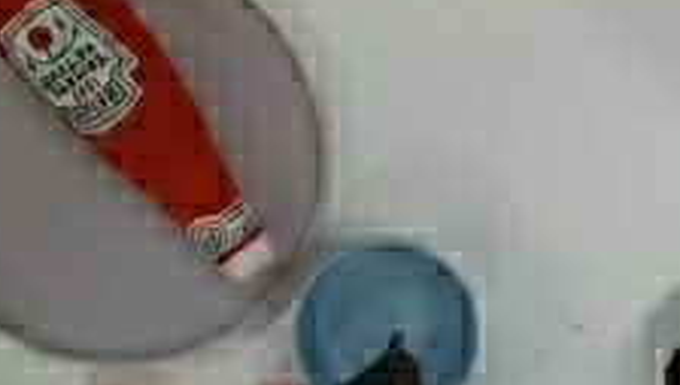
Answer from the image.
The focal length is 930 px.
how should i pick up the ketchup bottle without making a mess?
grip its middle gently, don't squeeze
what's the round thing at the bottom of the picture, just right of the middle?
it's a blue bowl or cup, seen from above.
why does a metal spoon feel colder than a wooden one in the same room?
metal conducts heat away from your hand faster than wood does.
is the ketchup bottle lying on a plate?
yes, it's lying on a round greyish plate.
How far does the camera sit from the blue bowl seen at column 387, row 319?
55.0 cm
